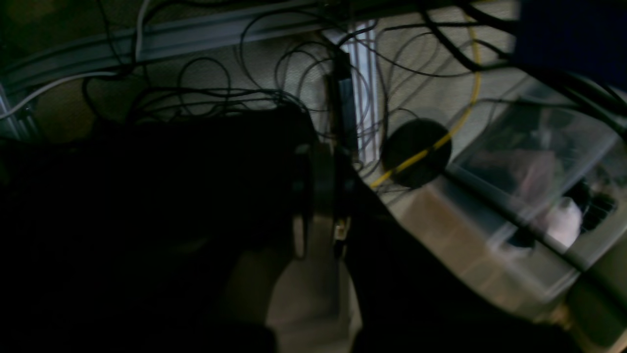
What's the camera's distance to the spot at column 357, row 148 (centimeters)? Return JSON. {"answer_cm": 73.5}
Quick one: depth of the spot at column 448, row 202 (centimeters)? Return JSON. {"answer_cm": 79.1}
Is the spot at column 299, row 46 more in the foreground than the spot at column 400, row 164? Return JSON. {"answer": true}
